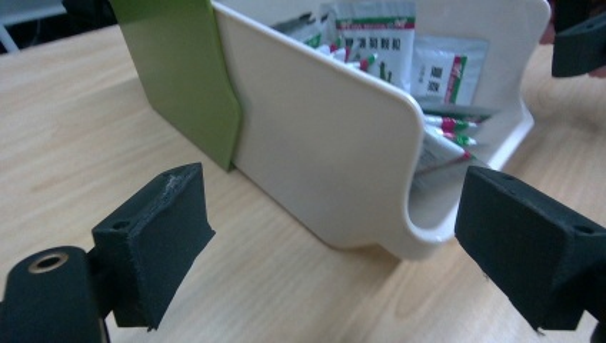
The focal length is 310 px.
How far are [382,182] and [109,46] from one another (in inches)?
15.30

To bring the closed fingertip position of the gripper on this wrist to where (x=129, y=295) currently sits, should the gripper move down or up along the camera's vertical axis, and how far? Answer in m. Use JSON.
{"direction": "down", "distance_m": 0.018}

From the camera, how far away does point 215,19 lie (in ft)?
0.452

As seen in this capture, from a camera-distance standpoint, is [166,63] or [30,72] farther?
[30,72]

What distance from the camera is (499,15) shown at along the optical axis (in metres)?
0.180

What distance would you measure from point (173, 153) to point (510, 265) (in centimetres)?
22.5

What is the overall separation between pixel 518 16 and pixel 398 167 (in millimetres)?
141

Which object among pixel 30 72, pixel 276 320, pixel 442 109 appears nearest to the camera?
pixel 276 320

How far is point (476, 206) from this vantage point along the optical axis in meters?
0.078

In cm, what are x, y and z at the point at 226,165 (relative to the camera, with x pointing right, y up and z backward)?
(-5.3, 0.5, -21.4)

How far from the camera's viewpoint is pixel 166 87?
0.222 meters

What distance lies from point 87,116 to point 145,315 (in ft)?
0.875

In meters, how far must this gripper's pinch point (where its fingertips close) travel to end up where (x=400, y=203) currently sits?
0.028

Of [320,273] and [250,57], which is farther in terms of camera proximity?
[320,273]

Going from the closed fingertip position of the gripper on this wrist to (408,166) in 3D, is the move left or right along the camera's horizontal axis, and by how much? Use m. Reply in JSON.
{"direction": "right", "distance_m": 0.026}

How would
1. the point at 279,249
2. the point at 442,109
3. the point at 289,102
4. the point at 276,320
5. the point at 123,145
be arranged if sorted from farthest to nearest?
the point at 123,145
the point at 442,109
the point at 279,249
the point at 276,320
the point at 289,102

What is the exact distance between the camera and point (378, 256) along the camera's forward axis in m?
0.179

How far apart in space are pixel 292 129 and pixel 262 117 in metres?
0.022

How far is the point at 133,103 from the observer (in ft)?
0.928

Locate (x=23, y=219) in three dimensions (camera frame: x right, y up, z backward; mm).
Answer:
(-175, -30, -193)

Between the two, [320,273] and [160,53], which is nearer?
[320,273]

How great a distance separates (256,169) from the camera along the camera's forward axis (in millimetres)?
195

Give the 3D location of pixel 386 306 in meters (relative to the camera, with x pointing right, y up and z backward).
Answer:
(0.043, -0.070, -0.159)

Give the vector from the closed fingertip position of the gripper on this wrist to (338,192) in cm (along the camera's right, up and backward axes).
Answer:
(0.6, -0.2, -3.0)

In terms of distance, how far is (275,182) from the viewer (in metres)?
0.186

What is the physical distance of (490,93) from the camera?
0.642 ft

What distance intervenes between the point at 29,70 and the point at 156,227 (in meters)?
0.377
